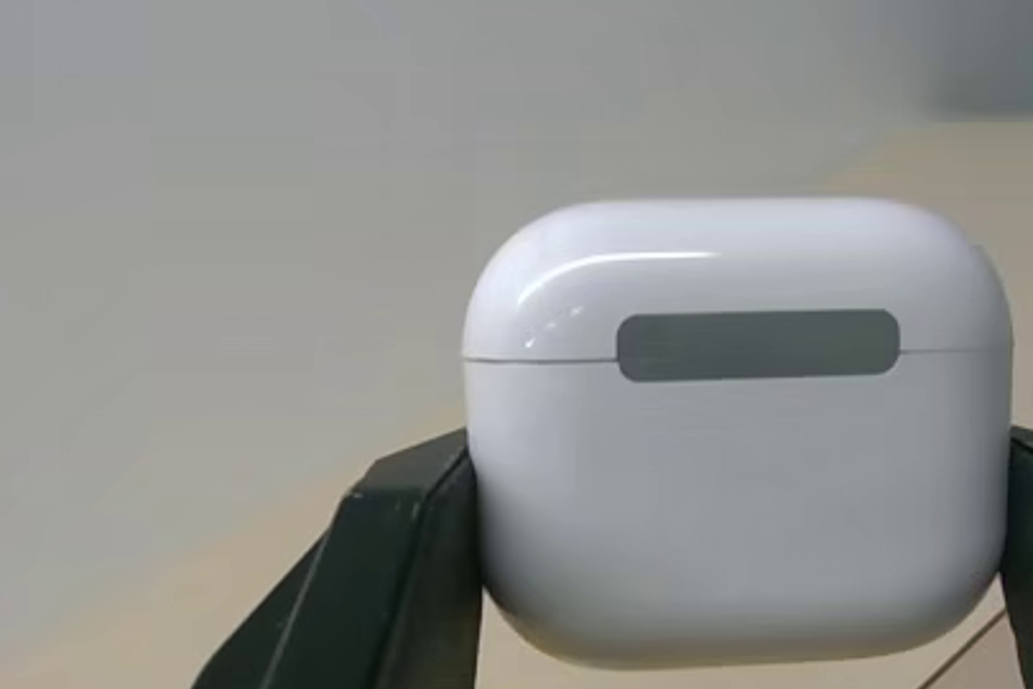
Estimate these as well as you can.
[request] Let's figure out how wide the white case is. Answer in inches.
[reply] 1.9 inches
